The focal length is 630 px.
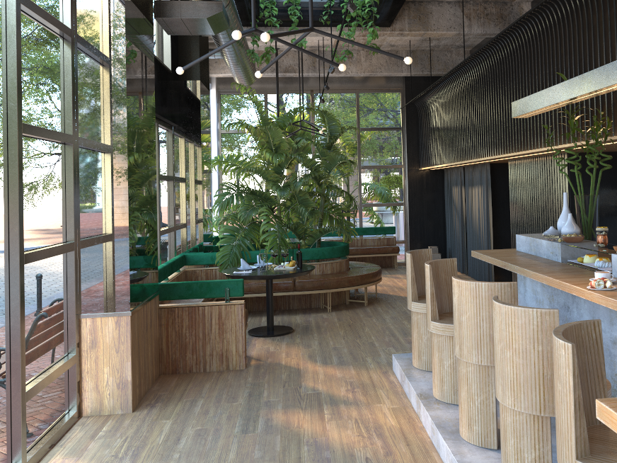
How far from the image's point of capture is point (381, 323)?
311 inches

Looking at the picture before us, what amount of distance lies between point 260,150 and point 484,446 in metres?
6.38

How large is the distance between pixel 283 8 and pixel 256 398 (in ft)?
18.1

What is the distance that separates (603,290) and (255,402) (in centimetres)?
290

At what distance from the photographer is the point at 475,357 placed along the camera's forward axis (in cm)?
368

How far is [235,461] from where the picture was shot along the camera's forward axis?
4154 mm

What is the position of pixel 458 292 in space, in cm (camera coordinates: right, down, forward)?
(90, 37, 377)

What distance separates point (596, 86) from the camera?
4068mm

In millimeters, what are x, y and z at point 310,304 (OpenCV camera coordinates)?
(48, 1021, 9115)

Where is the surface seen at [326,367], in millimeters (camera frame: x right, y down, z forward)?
(182, 1276, 6120)

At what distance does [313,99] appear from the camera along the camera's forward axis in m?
13.2

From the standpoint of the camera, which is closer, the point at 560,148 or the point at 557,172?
the point at 560,148

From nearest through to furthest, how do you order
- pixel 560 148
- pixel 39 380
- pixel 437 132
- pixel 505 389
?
pixel 505 389 → pixel 39 380 → pixel 560 148 → pixel 437 132

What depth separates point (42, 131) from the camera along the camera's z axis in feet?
14.4

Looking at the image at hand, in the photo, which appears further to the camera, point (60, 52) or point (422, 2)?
point (422, 2)

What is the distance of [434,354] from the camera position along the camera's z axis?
4.60 m

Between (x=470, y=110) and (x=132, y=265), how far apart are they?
5857 mm

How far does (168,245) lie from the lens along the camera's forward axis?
29.3ft

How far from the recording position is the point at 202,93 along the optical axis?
30.2 feet

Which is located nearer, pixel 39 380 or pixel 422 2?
pixel 39 380

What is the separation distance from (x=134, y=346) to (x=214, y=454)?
4.40 feet

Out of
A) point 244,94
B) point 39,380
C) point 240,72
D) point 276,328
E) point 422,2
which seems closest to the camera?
point 39,380

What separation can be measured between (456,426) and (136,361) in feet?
8.64
